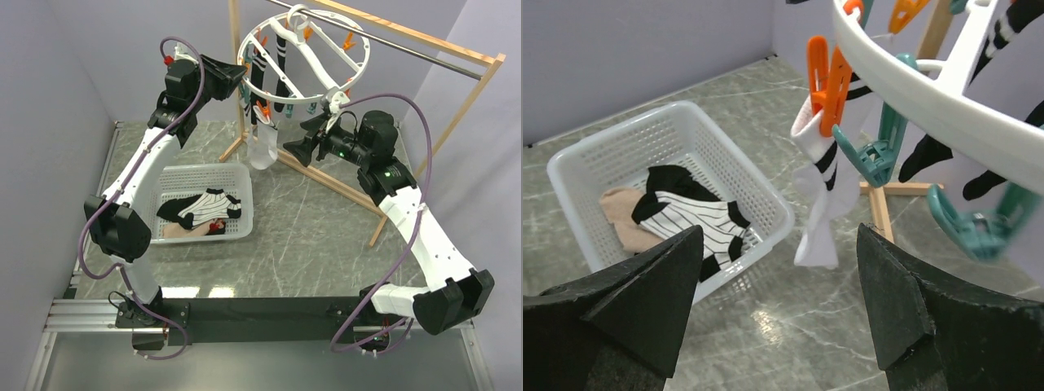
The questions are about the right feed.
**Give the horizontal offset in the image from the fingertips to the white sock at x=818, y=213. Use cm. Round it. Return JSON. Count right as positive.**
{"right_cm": 3}

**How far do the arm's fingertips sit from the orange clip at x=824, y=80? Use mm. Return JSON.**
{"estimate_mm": 104}

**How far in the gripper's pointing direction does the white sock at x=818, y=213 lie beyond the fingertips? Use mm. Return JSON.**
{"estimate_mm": 82}

